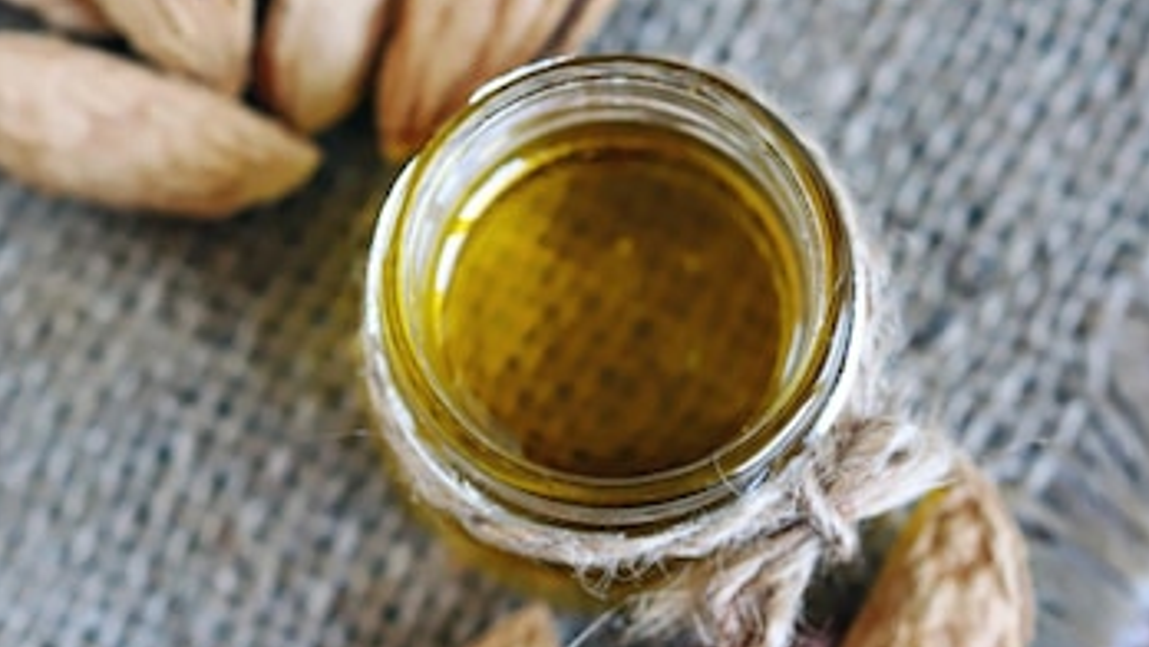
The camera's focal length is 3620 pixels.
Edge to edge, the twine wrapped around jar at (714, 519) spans 44 mm.
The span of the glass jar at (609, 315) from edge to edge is 40 mm.
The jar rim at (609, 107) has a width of 37 mm.
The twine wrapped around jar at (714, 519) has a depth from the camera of 276 mm.
